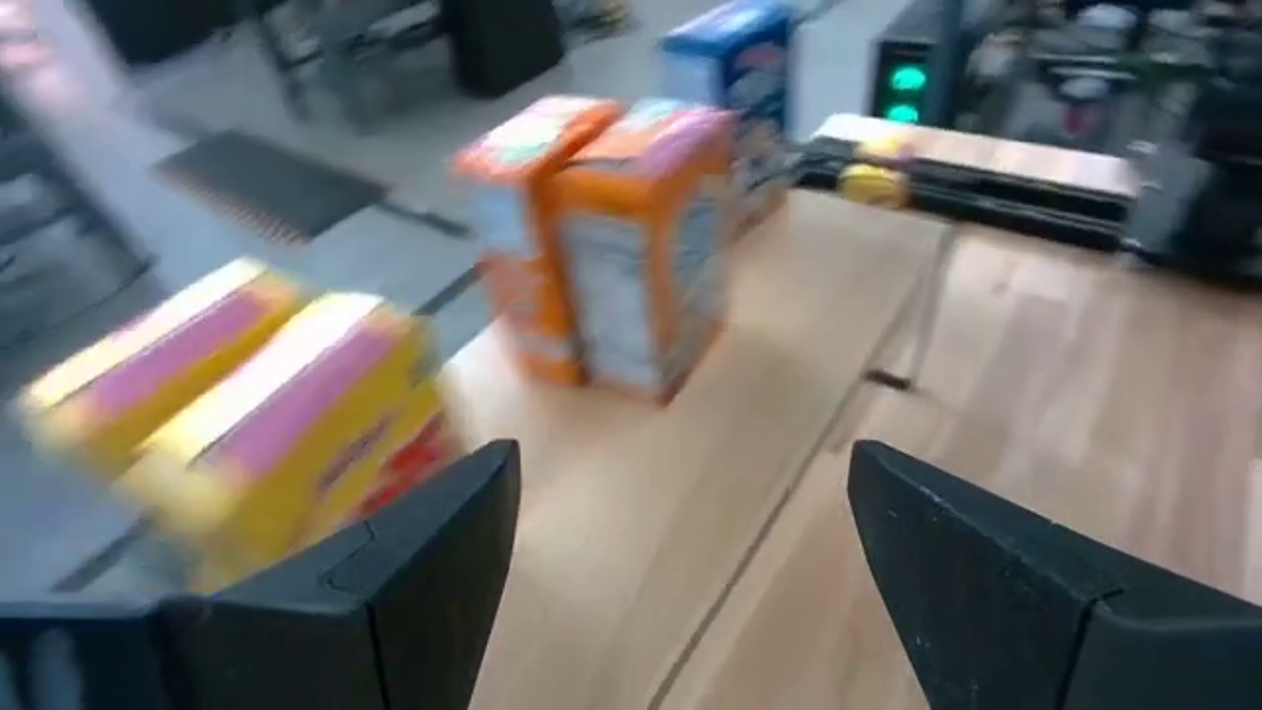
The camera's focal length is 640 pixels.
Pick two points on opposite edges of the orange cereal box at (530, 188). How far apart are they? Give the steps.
Real size ≈ 10.8 cm
Opposite edges: (510, 331), (543, 99)
Size in the image = √((543 - 510)² + (331 - 99)²) = 234 px
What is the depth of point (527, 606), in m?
0.246
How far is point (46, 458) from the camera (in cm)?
179.6
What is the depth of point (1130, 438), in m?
0.437
